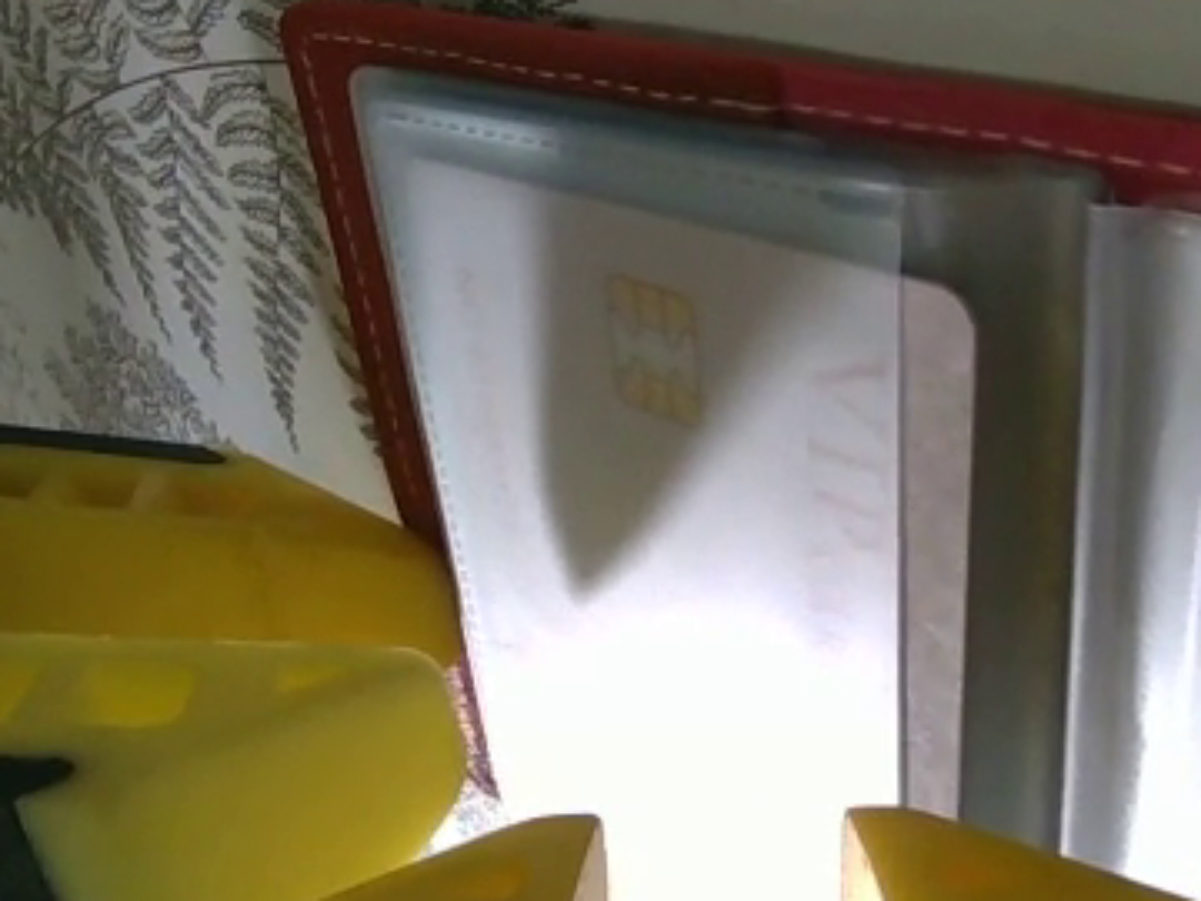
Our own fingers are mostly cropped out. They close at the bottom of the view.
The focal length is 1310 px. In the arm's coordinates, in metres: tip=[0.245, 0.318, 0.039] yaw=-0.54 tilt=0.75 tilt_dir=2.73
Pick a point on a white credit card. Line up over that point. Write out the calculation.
White credit card: pixel (658, 402)
Where the gripper would land: (851, 756)
Offset right in the picture: about -0.020 m
Offset up in the picture: about 0.025 m
Picture right, in the arm's axes = (cos(yaw), sin(yaw)) = (cos(-0.54), sin(-0.54)) = (0.858, -0.514)
Picture up, in the arm's axes = (-sin(yaw), cos(yaw)) = (0.514, 0.858)
Move = offset right * picture right + offset up * picture up = -0.020 * (0.858, -0.514) + 0.025 * (0.514, 0.858) = (-0.004, 0.032) m
Target = tip + move = (0.245, 0.318) + (-0.004, 0.032) = (0.241, 0.350) m
Length of the move = sqrt((-0.004)^2 + 0.032^2) = 0.032 m
Lined up already (within 0.02 m)? 0.032 >= 0.02, so no
